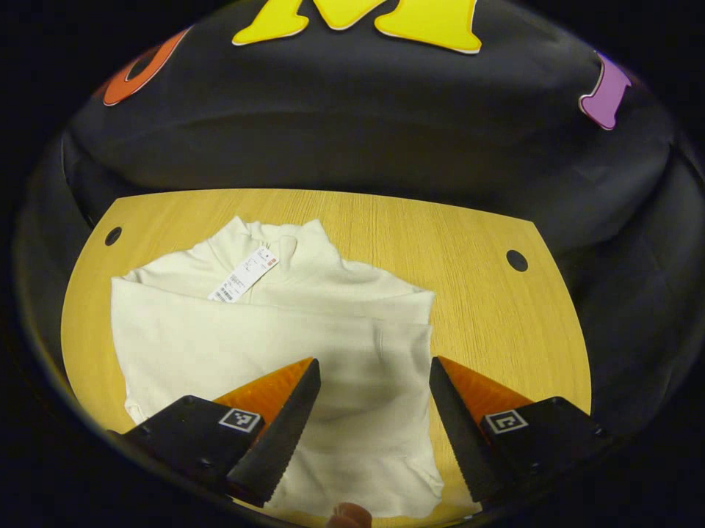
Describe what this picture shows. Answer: A gripper with two black and orange jaws is held over a cream garment with its sleeves folded across it on a wooden table, with colourful letters on a black cloth behind.
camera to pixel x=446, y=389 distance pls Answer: 0.106 m
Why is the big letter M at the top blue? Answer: The letter M at the top is yellow, not blue.
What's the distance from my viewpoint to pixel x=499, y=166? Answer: 0.339 m
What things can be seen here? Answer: Folded garment, tag, wooden table, gripper jaws, black cloth, colourful letters
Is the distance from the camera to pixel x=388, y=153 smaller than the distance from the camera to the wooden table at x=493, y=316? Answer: no
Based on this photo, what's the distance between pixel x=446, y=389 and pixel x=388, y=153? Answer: 0.390 m
